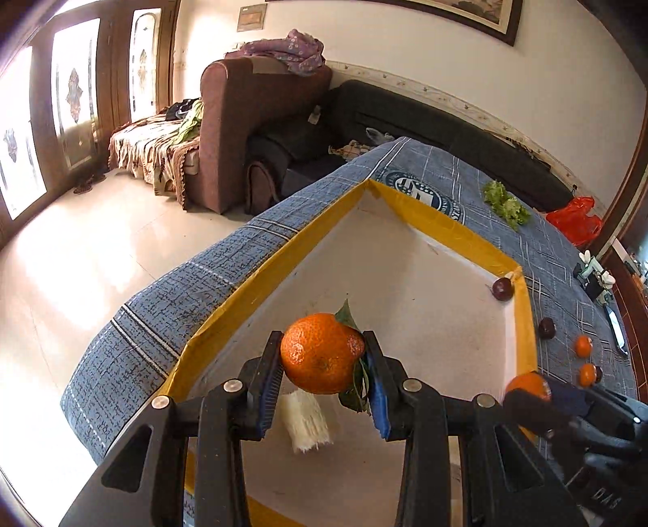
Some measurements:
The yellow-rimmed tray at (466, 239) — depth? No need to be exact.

10 in.

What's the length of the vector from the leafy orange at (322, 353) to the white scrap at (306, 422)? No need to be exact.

2 in.

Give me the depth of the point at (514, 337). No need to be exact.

8 in.

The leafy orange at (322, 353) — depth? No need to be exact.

4 in.

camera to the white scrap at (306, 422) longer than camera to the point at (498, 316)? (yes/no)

No.

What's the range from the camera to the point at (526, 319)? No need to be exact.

7 in.

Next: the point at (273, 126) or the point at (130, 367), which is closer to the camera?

The point at (130, 367).

